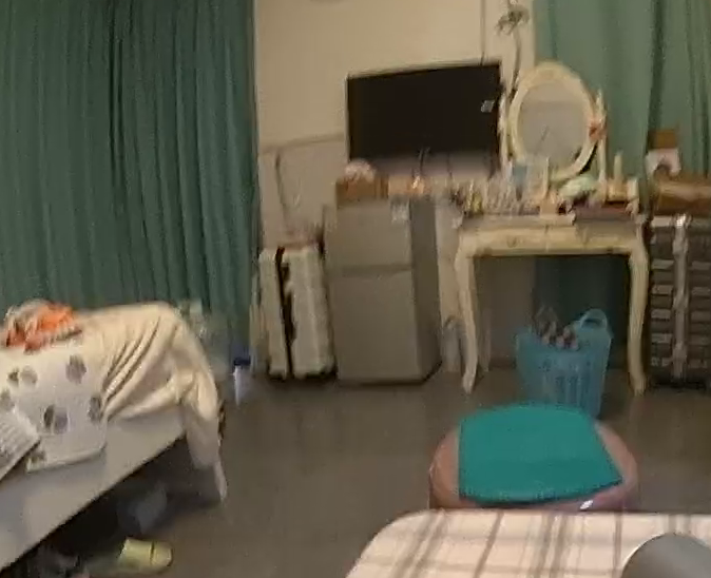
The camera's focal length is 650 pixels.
What's the depth to the surface at (x=478, y=570)?
approximately 0.44 meters
am i right that the surface at (x=350, y=150) is further from camera than the surface at (x=563, y=65)
(Y/N)
Y
Is the surface at (x=35, y=259) more distant from the camera than 5.1 meters? (Y/N)
N
i need the depth for the surface at (x=161, y=139)
approximately 3.67 meters
how far is it the surface at (x=534, y=231) to the surface at (x=350, y=150)
approximately 1.08 meters
What's nearer the camera in this picture, the surface at (x=274, y=68) or the surface at (x=534, y=231)?
the surface at (x=534, y=231)
Using depth, how far is the surface at (x=161, y=139) from the surface at (x=35, y=259)?
approximately 1.00 meters
